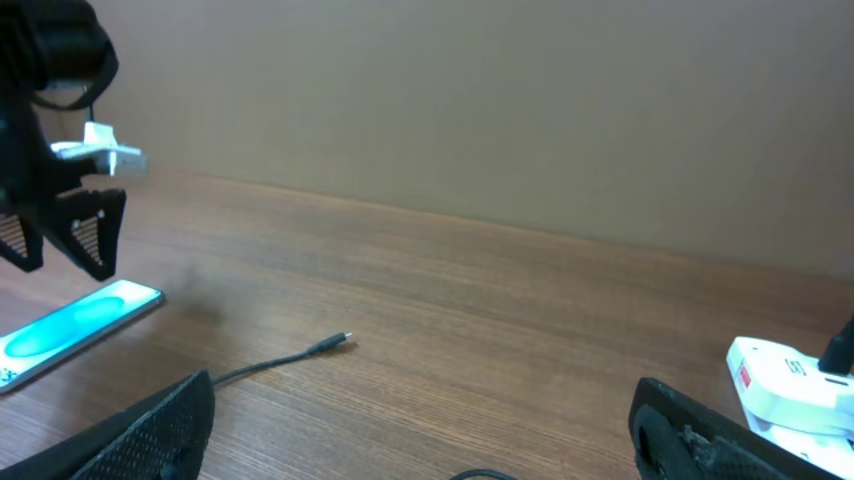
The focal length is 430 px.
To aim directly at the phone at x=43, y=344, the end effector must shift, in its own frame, down.
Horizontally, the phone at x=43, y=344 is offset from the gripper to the left.
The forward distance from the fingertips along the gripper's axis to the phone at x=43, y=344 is 22 cm.
